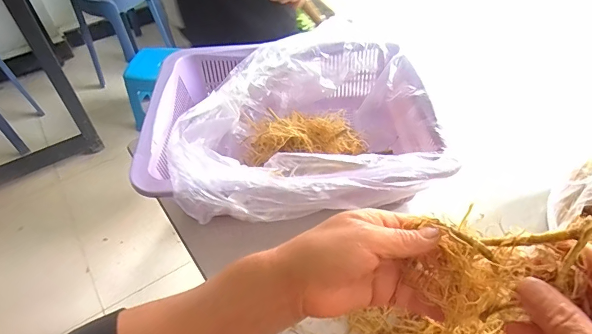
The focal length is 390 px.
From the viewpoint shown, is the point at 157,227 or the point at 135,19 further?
the point at 135,19

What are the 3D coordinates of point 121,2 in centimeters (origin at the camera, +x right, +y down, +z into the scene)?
(-70.1, -66.1, 157.6)

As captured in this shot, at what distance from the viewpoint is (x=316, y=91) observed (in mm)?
545

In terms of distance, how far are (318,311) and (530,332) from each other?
14.0 centimetres

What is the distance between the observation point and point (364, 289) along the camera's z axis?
29.6 cm

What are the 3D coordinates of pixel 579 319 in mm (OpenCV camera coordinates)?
(156, 84, 216)

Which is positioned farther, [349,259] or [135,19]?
[135,19]

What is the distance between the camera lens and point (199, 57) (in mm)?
546

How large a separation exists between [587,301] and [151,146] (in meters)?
0.402

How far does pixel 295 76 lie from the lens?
0.535m

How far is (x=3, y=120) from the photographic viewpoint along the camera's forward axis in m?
1.682

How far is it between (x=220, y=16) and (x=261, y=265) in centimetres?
59.4

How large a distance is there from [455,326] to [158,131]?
36.5 centimetres

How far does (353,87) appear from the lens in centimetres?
58.6

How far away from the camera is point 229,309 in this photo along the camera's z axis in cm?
28.6

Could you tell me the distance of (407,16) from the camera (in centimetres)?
223.5

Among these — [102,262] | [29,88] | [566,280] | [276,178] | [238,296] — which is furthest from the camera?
[29,88]

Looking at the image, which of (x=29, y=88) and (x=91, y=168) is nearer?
(x=91, y=168)

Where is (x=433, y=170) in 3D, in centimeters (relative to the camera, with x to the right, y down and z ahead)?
(13.5, 0.3, 38.5)

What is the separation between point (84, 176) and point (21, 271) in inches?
16.08

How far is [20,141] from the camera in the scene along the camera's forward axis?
1737 mm

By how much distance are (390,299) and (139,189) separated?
26.1cm

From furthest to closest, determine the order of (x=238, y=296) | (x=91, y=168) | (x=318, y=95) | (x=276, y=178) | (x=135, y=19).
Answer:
1. (x=135, y=19)
2. (x=91, y=168)
3. (x=318, y=95)
4. (x=276, y=178)
5. (x=238, y=296)
